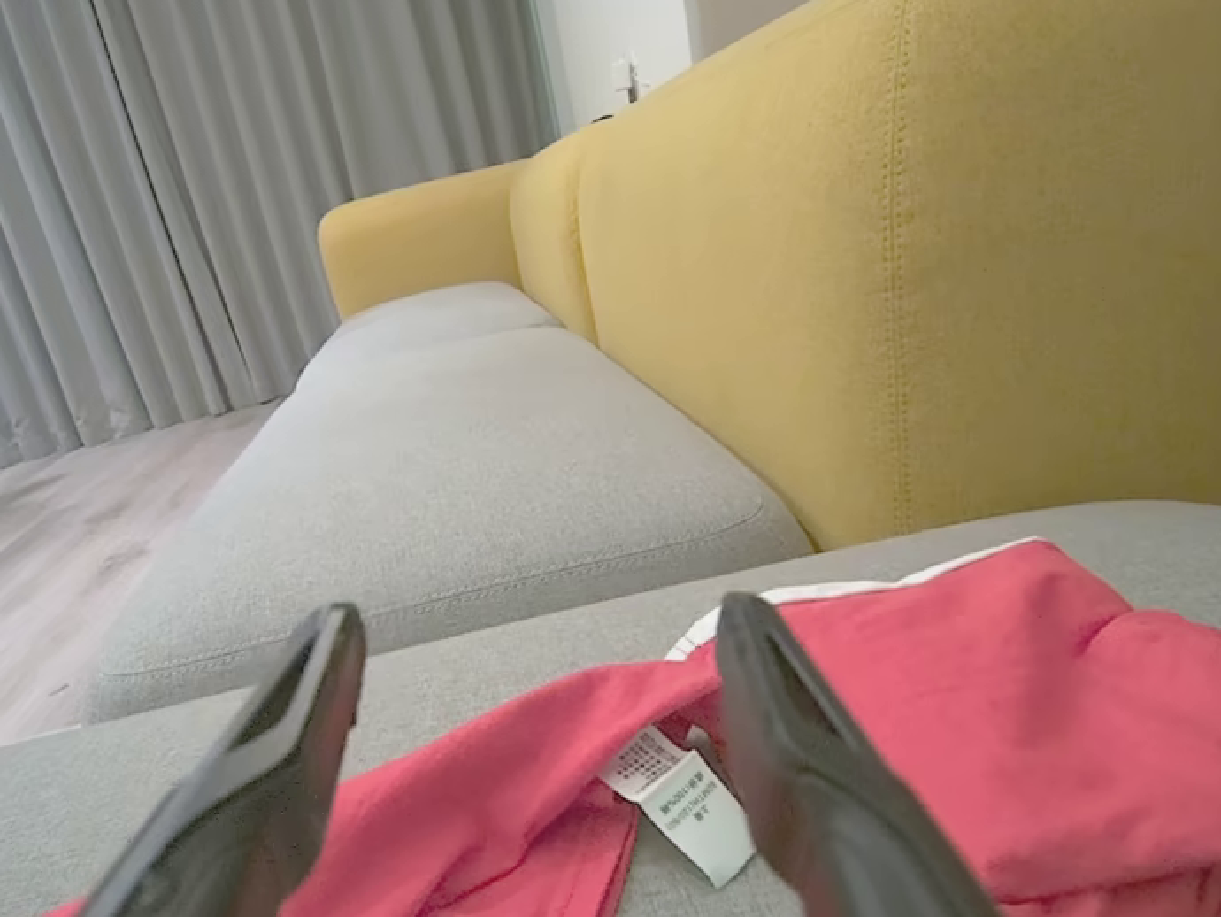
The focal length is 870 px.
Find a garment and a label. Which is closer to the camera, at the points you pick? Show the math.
Garment: pixel (1168, 795), depth: about 21.1 cm
Label: pixel (657, 774), depth: about 27.0 cm
Compare the depths: 21.1 < 27.0
Closer to the camera: garment
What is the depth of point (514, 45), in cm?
331.4
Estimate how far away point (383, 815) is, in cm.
25.8
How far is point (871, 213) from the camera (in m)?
0.527
